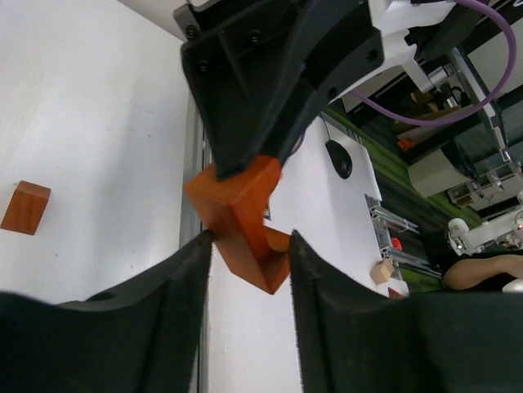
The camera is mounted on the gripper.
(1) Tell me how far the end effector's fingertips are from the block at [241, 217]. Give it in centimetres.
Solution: 3.0 cm
